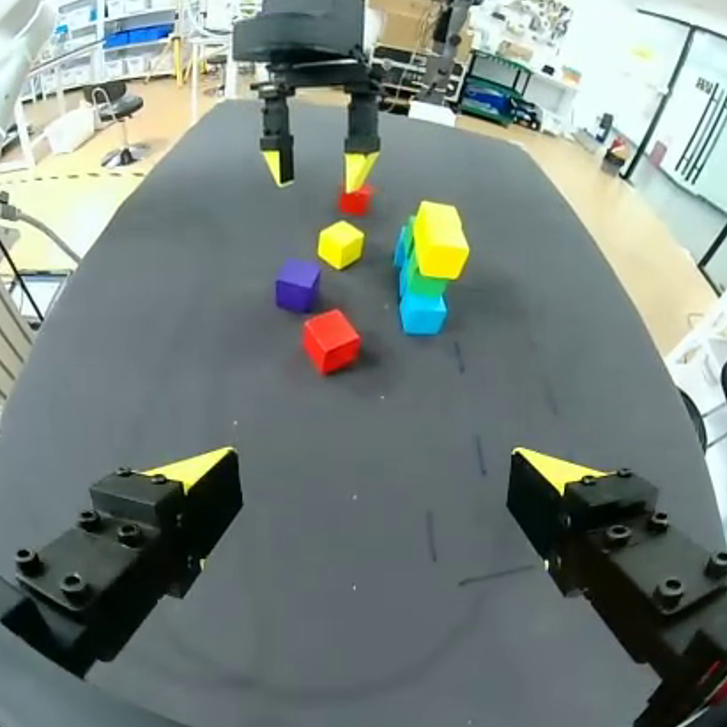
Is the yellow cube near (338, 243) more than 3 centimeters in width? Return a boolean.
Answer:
True
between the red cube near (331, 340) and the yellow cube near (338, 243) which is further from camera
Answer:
The yellow cube.
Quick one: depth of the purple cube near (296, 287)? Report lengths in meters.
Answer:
Approximately 0.289 meters.
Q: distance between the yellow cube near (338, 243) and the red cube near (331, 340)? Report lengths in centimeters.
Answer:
Approximately 11.3 centimeters.
